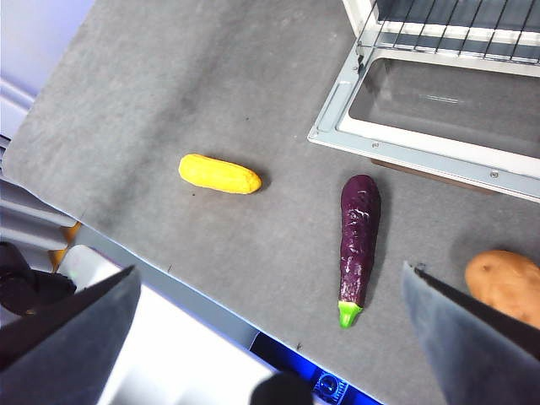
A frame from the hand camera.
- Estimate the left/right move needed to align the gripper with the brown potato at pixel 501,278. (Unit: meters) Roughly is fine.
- 0.19 meters to the right
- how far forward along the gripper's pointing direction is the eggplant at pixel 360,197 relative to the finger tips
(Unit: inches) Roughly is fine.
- 11 inches
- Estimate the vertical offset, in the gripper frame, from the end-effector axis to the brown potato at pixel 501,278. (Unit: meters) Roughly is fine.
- 0.11 meters down
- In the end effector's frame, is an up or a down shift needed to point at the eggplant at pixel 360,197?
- down
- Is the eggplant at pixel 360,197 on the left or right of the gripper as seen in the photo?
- right
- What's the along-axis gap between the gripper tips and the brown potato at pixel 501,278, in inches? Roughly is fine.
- 6 inches
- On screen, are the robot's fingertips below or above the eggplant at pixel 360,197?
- below
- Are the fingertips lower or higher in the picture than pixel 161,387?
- higher
